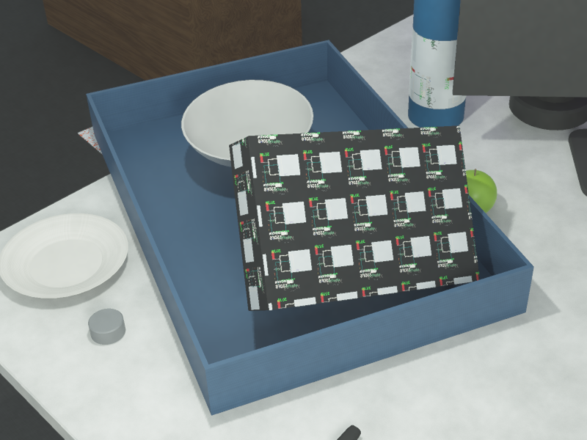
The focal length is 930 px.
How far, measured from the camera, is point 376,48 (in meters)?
1.64

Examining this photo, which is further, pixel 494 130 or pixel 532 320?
pixel 494 130

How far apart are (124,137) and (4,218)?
1.02 meters

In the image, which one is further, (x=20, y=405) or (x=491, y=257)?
(x=20, y=405)

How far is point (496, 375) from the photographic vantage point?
105.3 cm

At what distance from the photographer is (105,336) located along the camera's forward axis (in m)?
1.10

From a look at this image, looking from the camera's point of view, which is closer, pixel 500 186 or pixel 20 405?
pixel 500 186

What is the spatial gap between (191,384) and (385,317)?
0.23 metres

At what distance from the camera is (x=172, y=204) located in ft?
4.29

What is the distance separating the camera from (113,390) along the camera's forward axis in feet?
3.46

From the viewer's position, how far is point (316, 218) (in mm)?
1029

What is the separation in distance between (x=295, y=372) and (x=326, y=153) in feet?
0.81

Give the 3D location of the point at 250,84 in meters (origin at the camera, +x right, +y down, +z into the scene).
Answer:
(-0.063, -0.198, 1.363)

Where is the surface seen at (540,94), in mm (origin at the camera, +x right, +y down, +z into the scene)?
(340, -172, 1281)

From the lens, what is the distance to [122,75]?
286.9cm

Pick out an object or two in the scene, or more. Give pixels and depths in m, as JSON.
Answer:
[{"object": "box", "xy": [351, 214], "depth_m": 1.049}, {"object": "cylinder", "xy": [106, 326], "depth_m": 1.101}]

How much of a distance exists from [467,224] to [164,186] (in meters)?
0.46

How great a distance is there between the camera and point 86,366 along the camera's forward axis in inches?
42.62
